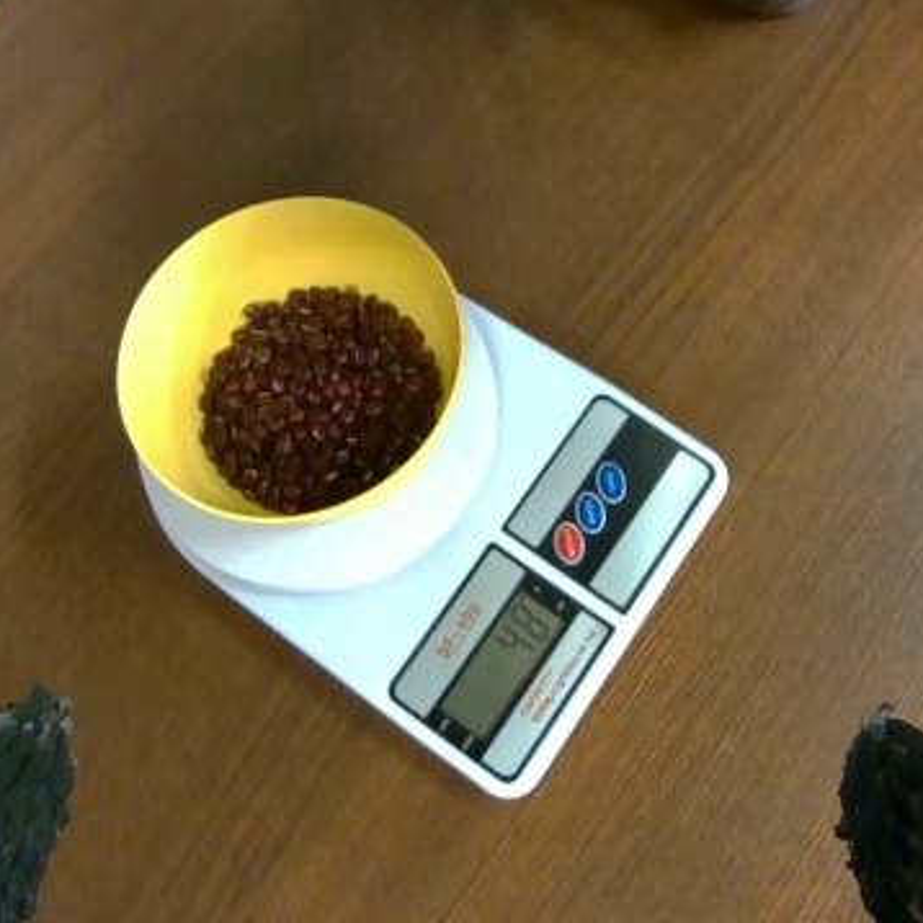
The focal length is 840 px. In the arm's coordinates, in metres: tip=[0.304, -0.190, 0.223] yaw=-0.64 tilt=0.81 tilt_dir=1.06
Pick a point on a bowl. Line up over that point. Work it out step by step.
Bowl: pixel (305, 382)
Spot straight below the gripper: (546, 763)
Gap right in the picture ≈ -0.085 m
Gap up in the picture ≈ 0.134 m
Picture right, in the arm's axes = (cos(yaw), sin(yaw)) = (cos(-0.64), sin(-0.64)) = (0.802, -0.597)
Picture up, in the arm's axes = (-sin(yaw), cos(yaw)) = (0.597, 0.802)
Move = gap right × picture right + gap up × picture up = -0.085 × (0.802, -0.597) + 0.134 × (0.597, 0.802) = (0.012, 0.158) m
Target = tip + move = (0.304, -0.190) + (0.012, 0.158) = (0.316, -0.032) m
Length of the move = √(0.012² + 0.158²) = 0.158 m
Lined up to begin with (within 0.02 m)? 0.158 ≥ 0.02, so no
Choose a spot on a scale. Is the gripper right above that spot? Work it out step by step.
Scale: pixel (522, 602)
Spot straight below the gripper: (546, 763)
Gap right in the picture ≈ -0.007 m
Gap up in the picture ≈ 0.057 m
Picture right, in the arm's axes = (cos(yaw), sin(yaw)) = (cos(-0.64), sin(-0.64)) = (0.802, -0.597)
Picture up, in the arm's axes = (-sin(yaw), cos(yaw)) = (0.597, 0.802)
Move = gap right × picture right + gap up × picture up = -0.007 × (0.802, -0.597) + 0.057 × (0.597, 0.802) = (0.028, 0.050) m
Target = tip + move = (0.304, -0.190) + (0.028, 0.050) = (0.332, -0.140) m
Length of the move = √(0.028² + 0.050²) = 0.057 m
Lined up (within 0.02 m)? 0.057 ≥ 0.02, so no
